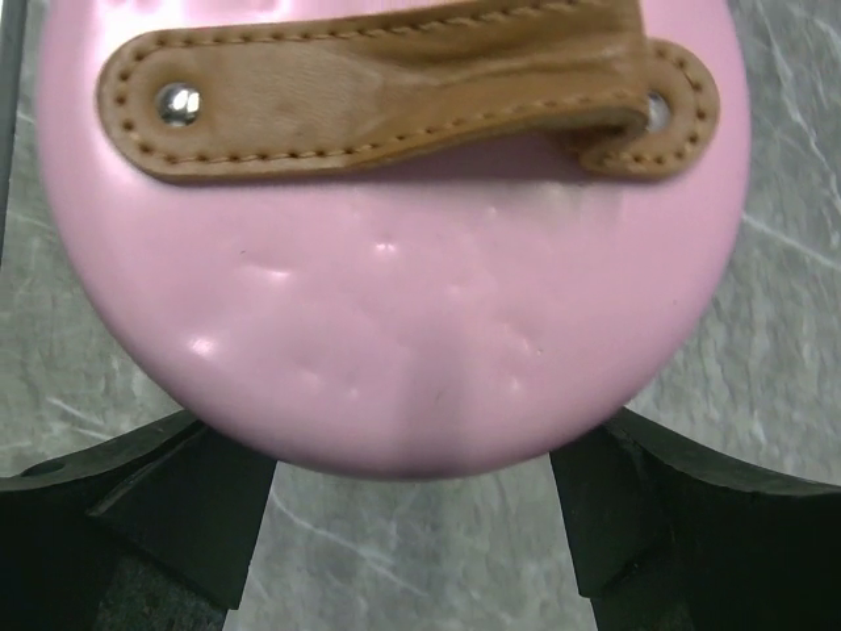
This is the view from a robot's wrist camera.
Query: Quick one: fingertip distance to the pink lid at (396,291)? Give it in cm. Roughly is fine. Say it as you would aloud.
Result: eight centimetres
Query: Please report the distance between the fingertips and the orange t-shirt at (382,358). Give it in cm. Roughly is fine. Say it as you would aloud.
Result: not in the image
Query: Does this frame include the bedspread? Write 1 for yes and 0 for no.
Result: 0
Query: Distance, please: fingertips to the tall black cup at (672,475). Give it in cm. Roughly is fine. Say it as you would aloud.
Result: no tall black cup visible
